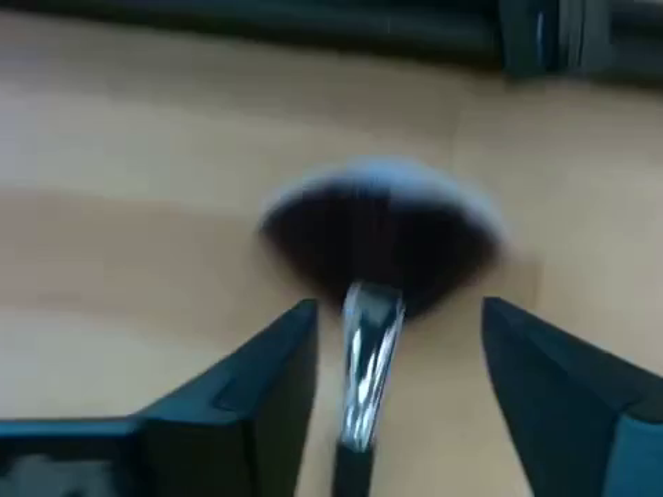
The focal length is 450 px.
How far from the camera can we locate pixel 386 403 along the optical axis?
0.140m

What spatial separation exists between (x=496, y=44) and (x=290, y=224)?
79 millimetres

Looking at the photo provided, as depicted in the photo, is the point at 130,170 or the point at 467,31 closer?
the point at 467,31

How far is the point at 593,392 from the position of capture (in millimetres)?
61

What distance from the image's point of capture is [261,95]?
14.3 cm

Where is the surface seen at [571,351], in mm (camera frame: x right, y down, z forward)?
(41, 18, 73)

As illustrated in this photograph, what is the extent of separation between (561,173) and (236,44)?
4.29 inches

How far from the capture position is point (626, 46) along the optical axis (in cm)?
11.1

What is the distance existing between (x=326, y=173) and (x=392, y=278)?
39 mm

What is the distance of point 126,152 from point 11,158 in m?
0.040

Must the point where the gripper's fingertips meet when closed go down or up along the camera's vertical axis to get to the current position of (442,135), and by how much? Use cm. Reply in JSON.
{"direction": "up", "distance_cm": 5.2}

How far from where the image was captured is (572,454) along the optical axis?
0.067m

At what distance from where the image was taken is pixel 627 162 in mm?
129

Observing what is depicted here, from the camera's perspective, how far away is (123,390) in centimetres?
15.7

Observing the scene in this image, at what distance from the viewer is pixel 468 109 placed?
134 millimetres

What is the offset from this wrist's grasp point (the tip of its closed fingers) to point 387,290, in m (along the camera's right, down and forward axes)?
(-0.002, -0.005, 0.025)

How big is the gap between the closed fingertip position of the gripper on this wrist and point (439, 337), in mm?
37

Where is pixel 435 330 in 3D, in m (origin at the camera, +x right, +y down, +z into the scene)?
(0.033, 0.026, 0.140)

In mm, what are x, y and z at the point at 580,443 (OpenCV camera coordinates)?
(38, 30, 65)

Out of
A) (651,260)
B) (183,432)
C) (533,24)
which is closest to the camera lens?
(183,432)

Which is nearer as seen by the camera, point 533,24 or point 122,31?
point 533,24

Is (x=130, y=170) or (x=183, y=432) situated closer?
(x=183, y=432)

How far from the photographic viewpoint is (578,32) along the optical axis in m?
0.106

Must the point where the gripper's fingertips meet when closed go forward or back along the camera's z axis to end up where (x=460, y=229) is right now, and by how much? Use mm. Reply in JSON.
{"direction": "forward", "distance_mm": 19}

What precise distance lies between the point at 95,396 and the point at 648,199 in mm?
191

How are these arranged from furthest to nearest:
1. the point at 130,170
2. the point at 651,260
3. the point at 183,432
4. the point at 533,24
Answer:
the point at 130,170 → the point at 651,260 → the point at 533,24 → the point at 183,432

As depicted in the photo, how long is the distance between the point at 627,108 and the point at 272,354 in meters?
0.127
